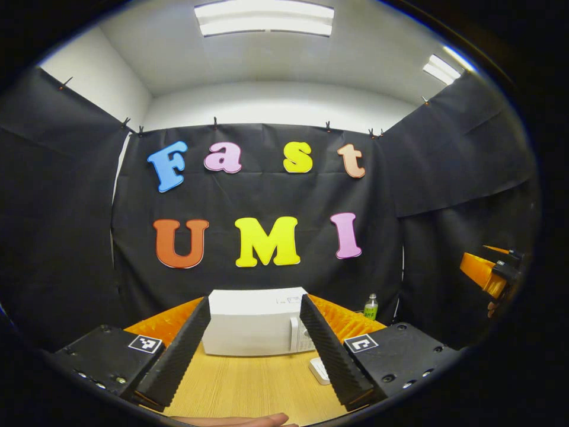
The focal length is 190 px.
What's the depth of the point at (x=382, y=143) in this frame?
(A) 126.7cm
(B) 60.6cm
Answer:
(A)
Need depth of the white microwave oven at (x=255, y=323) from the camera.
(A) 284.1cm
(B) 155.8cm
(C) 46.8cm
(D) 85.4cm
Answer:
(C)
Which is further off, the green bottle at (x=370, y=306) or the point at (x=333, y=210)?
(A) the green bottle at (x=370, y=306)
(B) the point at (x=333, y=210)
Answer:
(B)
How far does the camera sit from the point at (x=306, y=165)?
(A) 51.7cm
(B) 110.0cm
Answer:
(B)
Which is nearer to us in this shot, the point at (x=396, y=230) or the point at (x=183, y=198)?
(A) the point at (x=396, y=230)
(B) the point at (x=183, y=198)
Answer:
(B)
